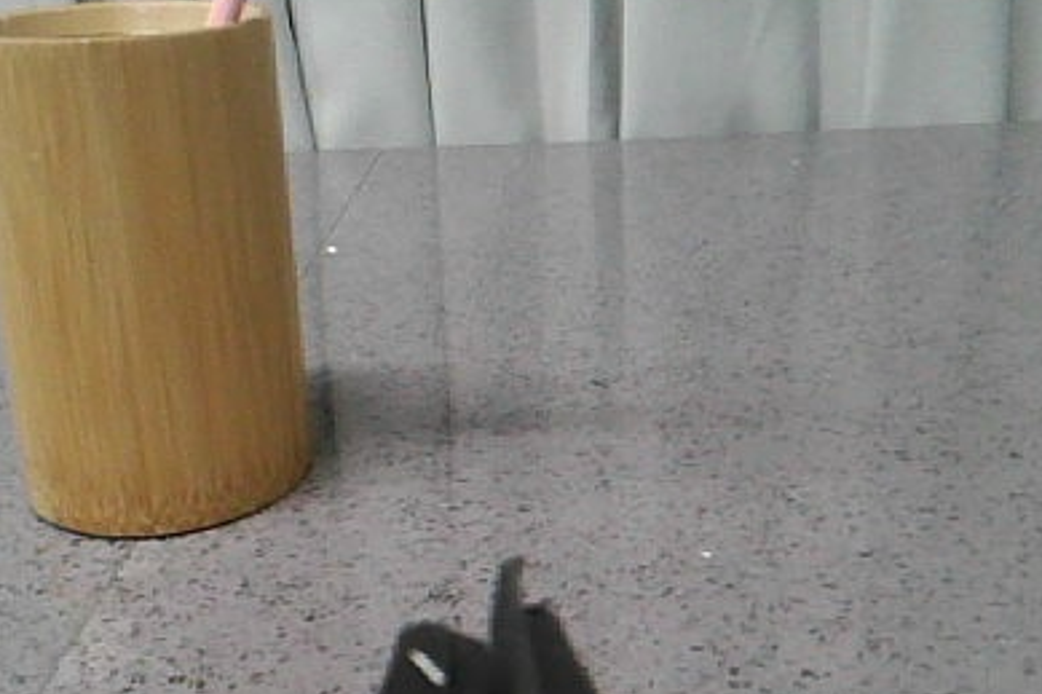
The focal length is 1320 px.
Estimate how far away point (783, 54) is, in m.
0.730
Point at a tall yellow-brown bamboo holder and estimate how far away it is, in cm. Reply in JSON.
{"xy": [137, 269], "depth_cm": 32.2}
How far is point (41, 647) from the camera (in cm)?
30.7
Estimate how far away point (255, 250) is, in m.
0.336
